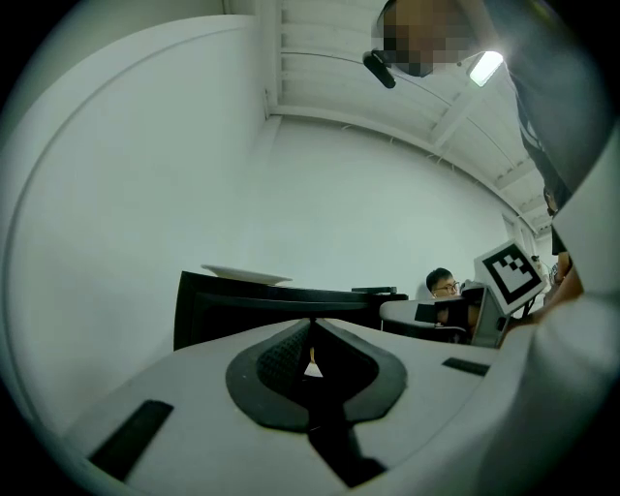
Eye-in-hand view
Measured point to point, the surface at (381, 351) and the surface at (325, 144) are 157.3cm apart.
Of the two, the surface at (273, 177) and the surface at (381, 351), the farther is the surface at (273, 177).
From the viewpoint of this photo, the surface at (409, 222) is 112.1cm away.
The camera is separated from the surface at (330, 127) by 132.5cm.
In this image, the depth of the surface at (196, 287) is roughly 14.3cm.
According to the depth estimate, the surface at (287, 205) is 103.7cm from the camera.
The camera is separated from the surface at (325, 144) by 124.1cm.
